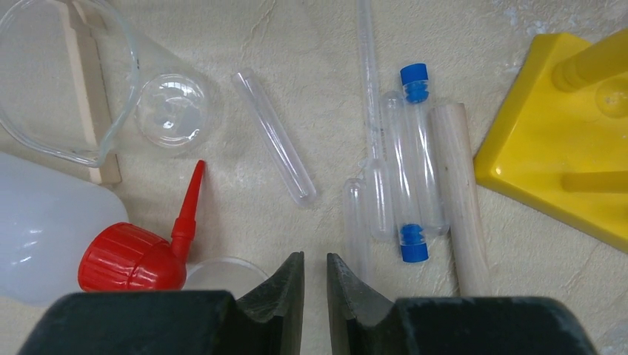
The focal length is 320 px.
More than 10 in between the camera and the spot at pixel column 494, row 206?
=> nope
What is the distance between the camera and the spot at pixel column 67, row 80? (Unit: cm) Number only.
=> 18.5
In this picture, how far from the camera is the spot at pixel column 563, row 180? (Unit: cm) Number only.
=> 14.3
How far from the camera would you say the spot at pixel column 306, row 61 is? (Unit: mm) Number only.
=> 170
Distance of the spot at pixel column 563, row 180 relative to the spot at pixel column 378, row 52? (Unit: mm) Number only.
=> 107
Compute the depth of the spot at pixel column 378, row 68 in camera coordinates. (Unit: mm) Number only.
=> 166
